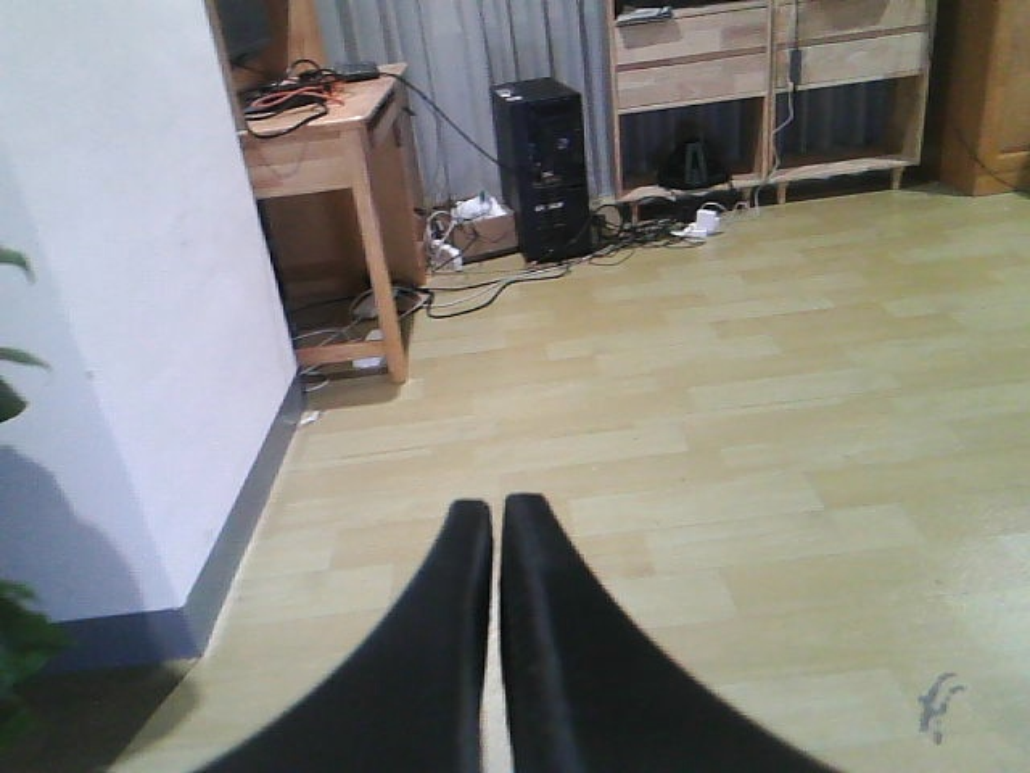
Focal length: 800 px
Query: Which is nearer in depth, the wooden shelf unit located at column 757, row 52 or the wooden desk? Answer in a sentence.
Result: The nearer to the camera, of the wooden shelf unit located at column 757, row 52 and the wooden desk, is the wooden desk.
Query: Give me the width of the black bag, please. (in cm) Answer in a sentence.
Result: The span of the black bag from edge to edge is 22.4 centimetres.
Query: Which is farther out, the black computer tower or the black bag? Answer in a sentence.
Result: Out of the black computer tower and the black bag, the one further from the camera is the black bag.
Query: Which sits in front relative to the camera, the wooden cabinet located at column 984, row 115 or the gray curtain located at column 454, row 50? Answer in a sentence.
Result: Checking the wooden cabinet located at column 984, row 115 against the gray curtain located at column 454, row 50, the one with less depth is the wooden cabinet.
